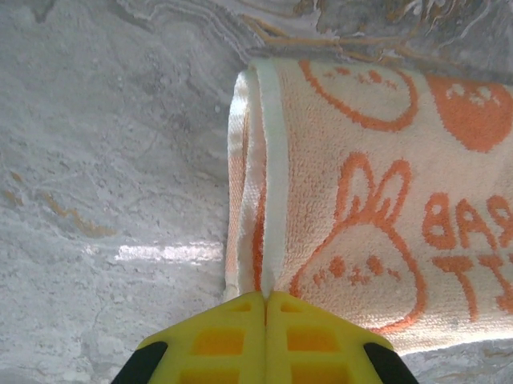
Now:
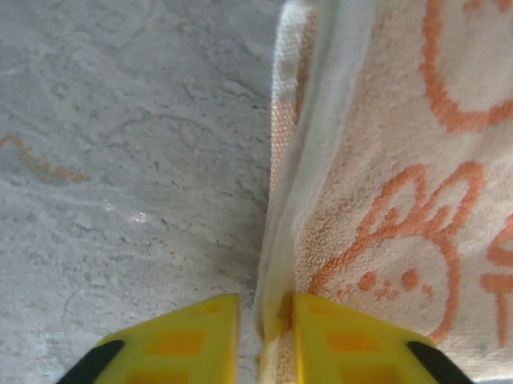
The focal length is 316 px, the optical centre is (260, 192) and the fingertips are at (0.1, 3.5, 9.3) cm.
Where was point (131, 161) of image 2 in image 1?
[142, 221]
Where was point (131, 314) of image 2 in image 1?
[140, 321]
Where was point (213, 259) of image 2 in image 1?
[195, 280]
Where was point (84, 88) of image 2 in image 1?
[115, 181]
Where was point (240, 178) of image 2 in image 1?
[210, 227]
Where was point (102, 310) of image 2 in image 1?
[120, 319]
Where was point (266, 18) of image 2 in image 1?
[219, 138]
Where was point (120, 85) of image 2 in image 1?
[136, 178]
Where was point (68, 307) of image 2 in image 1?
[98, 318]
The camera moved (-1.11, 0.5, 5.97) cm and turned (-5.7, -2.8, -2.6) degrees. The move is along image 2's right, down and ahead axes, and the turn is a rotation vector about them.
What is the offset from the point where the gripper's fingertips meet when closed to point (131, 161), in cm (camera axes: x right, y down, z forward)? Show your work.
Same point in image 1: (142, 221)
Lens distortion: small
With the camera's turn undone = (142, 221) rotated by (5.7, 2.8, 2.6) degrees = (159, 184)
Parallax in x = 159 − 131 = 28 px
Pixels from centre = 159 − 260 = -101 px
Depth = (focal length × move right − pixels from centre × move ahead) / parallax = (316 × (-1.11) − (-101) × 5.97) / 28 = (-350.76 − (-602.97)) / 28 = 252.21 / 28 = 9.0 cm
Right of the camera = (x − centre x) × depth / focal length = (131 − 260) × 9.0 / 316 = -3.7 cm
Down from the camera = (y − centre y) × depth / focal length = (161 − 192) × 9.0 / 316 = -0.9 cm
Offset = (right, down, depth) − fingertips = (-3.7, -0.9, 9.0) − (0.1, 3.5, 9.3) = (-3.8, -4.4, -0.3) cm
Would closing now pinch that exact spot? no
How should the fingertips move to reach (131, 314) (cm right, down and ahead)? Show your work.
Same point in image 1: (140, 321)
Lens distortion: small
With the camera's turn undone = (140, 321) rotated by (5.7, 2.8, 2.6) degrees = (156, 279)
Parallax in y = 279 − 314 = -35 px
Pixels from centre = 279 − 192 = 87 px
Depth = (focal length × move down − pixels from centre × move ahead) / parallax = (316 × 0.5 − 87 × 5.97) / (-35) = (158 − 519.39) / (-35) = -361.39 / (-35) = 10.3 cm
Right of the camera = (x − centre x) × depth / focal length = (131 − 260) × 10.3 / 316 = -4.2 cm
Down from the camera = (y − centre y) × depth / focal length = (314 − 192) × 10.3 / 316 = 4.0 cm
Offset = (right, down, depth) − fingertips = (-4.2, 4.0, 10.3) − (0.1, 3.5, 9.3) = (-4.3, 0.5, 1.0) cm
Would closing now pinch that exact spot? maybe
